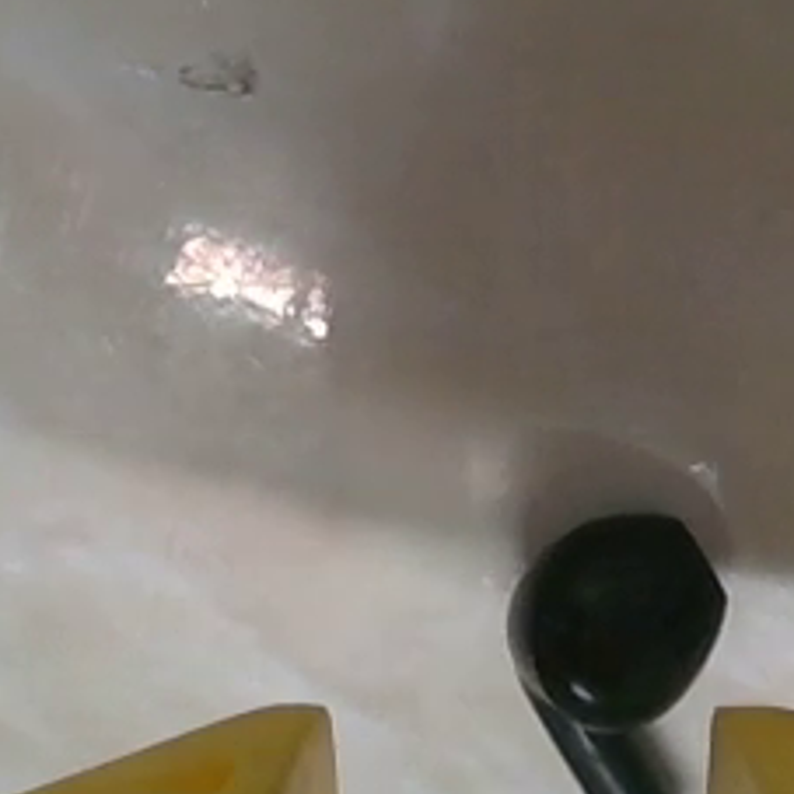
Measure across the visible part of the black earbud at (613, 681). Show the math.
True span: about 1.3 cm
Opposite edges: (516, 663), (685, 695)
Span in pixels = sqrt((685 - 516)^2 + (695 - 663)^2) = 172 px
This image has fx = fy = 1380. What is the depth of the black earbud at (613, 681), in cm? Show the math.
Depth = focal length * true span / span in pixels = 1380 * 1.3 / 172 = 10.4 cm
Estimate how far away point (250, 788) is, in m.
0.076
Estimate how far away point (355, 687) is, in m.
0.118
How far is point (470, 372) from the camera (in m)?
0.105
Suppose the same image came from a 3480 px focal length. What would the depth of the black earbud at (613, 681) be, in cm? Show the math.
Depth = focal length * true span / span in pixels = 3480 * 1.3 / 172 = 26.3 cm
